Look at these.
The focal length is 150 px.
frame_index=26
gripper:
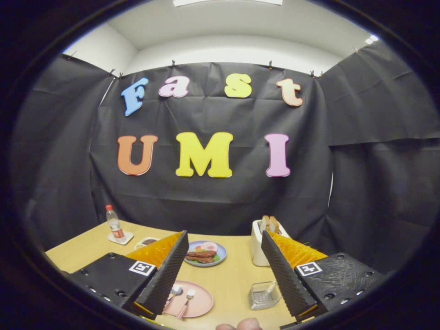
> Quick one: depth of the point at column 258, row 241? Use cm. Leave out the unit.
44.4
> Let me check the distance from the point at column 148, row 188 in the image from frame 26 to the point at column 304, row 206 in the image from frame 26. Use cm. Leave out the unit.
100.8
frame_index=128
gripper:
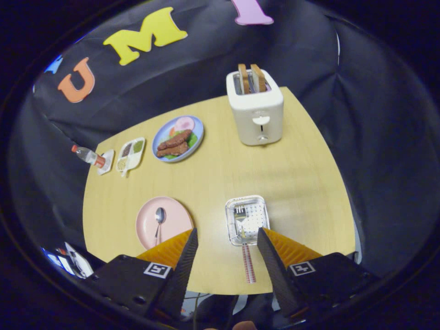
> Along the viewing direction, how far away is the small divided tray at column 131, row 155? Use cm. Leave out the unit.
52.4
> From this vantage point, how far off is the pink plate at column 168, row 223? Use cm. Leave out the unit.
36.7
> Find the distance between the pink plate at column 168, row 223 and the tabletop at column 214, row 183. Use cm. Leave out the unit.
18.9
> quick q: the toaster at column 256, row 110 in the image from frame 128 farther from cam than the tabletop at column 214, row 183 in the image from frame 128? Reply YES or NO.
NO
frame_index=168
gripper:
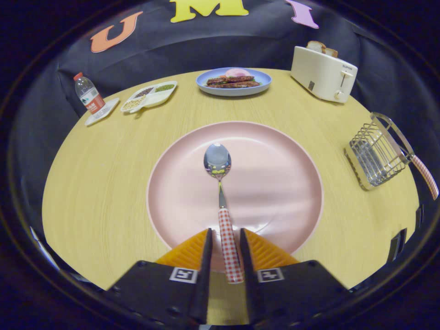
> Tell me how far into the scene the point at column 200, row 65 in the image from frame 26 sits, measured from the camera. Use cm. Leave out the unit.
88.2
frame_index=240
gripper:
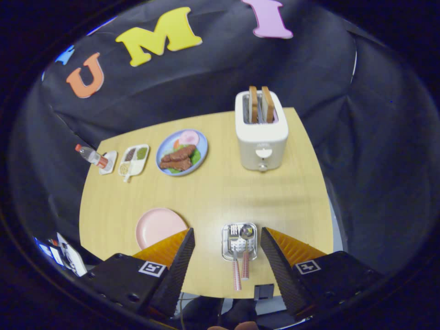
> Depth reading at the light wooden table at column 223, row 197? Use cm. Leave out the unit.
41.9
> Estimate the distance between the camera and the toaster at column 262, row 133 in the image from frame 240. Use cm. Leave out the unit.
30.0
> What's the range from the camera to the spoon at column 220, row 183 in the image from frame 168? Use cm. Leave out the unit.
17.4
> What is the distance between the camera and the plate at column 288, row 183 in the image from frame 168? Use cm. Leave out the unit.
16.7
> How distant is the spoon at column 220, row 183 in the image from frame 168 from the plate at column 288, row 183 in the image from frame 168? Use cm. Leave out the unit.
8.4
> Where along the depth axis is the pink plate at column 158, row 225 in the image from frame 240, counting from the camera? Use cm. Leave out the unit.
39.9
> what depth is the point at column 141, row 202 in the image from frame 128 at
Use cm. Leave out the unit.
42.8
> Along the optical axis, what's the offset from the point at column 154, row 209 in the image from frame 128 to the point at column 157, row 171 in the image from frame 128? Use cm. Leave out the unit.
7.6
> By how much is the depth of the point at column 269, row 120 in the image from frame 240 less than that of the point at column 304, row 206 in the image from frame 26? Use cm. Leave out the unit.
47.9
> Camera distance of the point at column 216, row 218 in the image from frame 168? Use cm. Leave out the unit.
15.0
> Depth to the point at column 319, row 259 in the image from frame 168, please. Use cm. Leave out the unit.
10.6
